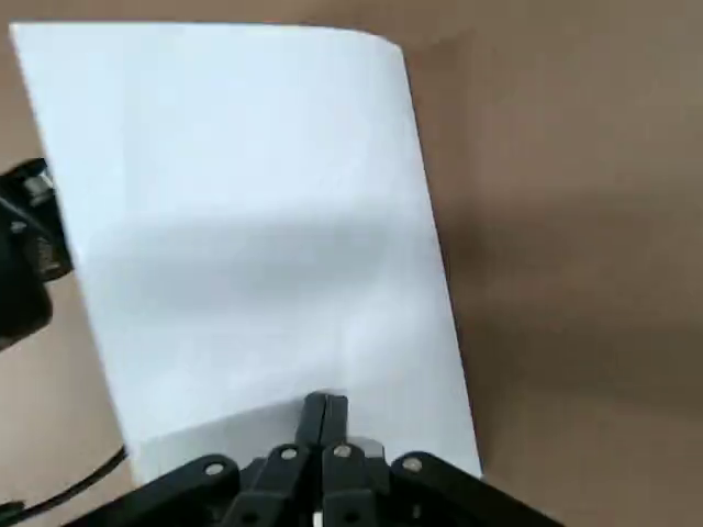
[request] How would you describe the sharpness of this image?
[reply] Somewhat soft and slightly blurry
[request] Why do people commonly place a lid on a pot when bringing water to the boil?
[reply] A lid traps heat and steam, so the water boils sooner.
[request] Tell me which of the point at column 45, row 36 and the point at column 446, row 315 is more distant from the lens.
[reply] The point at column 446, row 315.
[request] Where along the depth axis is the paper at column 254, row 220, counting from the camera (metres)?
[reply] 0.144 m.
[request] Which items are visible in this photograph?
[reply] White paper, black gripper, black device, cable, brown surface
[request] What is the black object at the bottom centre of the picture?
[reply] It is a black mechanical gripper with visible screws.
